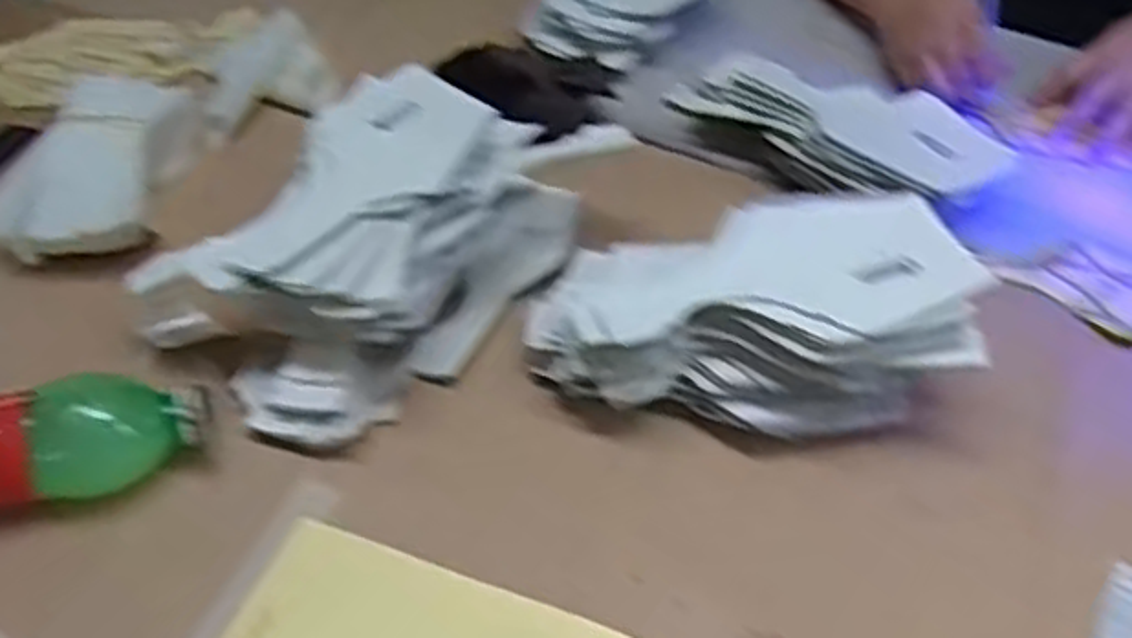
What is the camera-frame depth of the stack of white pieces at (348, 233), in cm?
65.4
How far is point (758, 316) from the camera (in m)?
0.571
